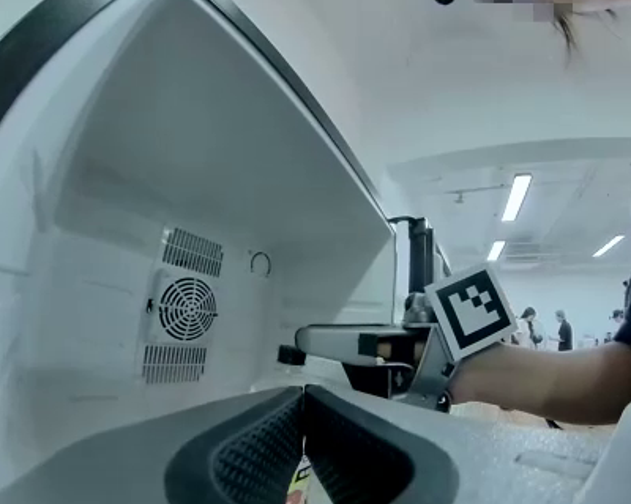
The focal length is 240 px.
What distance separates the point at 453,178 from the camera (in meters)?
2.883

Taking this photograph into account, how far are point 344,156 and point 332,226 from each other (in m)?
0.125

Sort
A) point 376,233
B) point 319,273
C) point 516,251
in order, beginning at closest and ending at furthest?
1. point 376,233
2. point 319,273
3. point 516,251

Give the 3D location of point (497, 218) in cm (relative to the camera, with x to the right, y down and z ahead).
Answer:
(293.8, -57.2, 332.4)

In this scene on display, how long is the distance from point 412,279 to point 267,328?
0.258 m

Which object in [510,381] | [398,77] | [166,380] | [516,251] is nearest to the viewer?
[510,381]

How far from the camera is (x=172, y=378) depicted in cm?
25.2

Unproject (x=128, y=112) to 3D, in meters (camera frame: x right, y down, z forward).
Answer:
(-0.135, -0.104, 0.132)

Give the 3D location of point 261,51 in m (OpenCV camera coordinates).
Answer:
(-0.033, -0.126, 0.122)

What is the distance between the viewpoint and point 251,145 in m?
0.188

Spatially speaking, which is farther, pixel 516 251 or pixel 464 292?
pixel 516 251

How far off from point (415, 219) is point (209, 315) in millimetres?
344

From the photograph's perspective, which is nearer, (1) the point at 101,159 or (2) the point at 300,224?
(1) the point at 101,159

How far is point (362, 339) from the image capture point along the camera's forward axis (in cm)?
20.2

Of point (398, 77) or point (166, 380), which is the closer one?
point (166, 380)

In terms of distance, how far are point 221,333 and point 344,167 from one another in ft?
0.923

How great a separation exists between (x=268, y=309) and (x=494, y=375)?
1.134ft

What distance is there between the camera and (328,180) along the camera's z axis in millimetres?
236

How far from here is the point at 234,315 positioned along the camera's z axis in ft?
1.141

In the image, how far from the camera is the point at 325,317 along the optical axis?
14.56 inches

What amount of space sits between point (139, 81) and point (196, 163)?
0.303 feet

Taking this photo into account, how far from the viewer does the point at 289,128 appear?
0.569 feet

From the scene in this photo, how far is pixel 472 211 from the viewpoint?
334.9 cm
